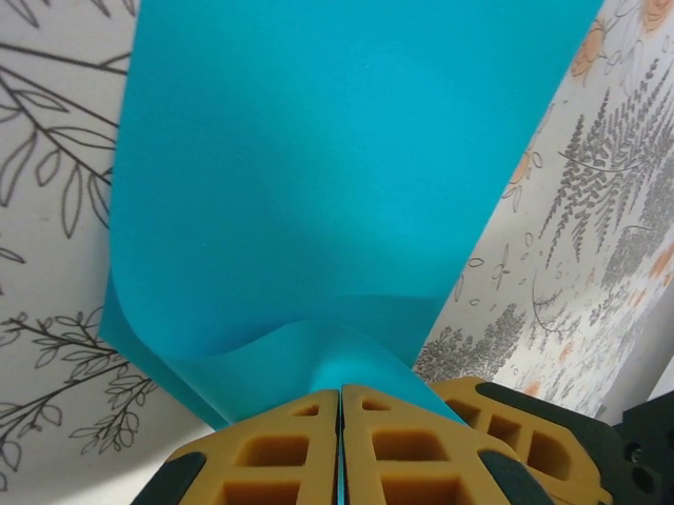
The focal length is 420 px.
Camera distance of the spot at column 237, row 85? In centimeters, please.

6.5 centimetres or so.

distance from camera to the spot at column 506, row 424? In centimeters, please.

Around 11.7 centimetres.

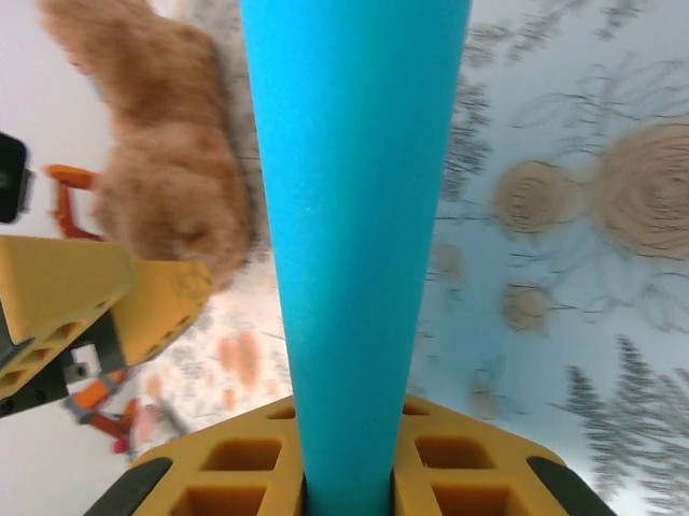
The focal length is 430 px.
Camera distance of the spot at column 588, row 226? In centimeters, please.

13.7 centimetres or so.

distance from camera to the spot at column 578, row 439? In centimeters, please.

Around 14.0 centimetres.

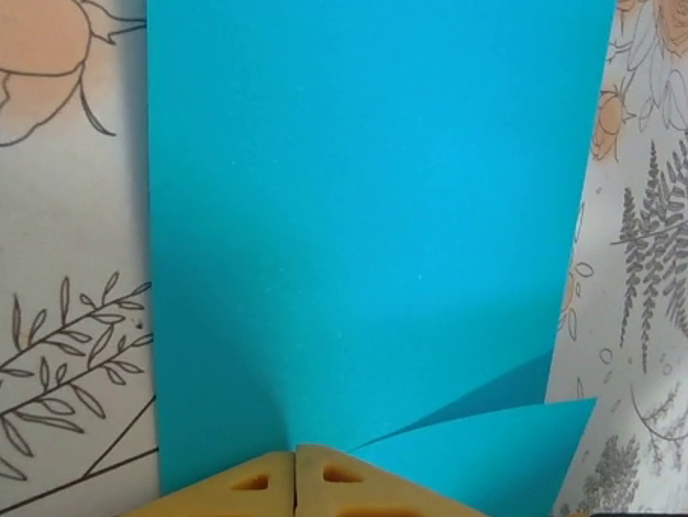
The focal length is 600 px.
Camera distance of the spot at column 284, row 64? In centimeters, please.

8.1 centimetres or so.

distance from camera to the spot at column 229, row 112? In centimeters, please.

Around 7.6 centimetres.

